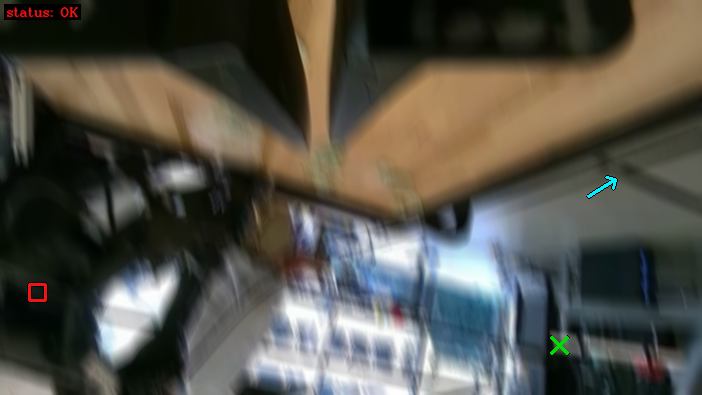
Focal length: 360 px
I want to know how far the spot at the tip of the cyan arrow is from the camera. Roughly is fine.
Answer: Roughly 83 in
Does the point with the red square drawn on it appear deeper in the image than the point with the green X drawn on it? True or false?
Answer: False
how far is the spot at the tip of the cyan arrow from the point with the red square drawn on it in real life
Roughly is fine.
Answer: Roughly 103 in
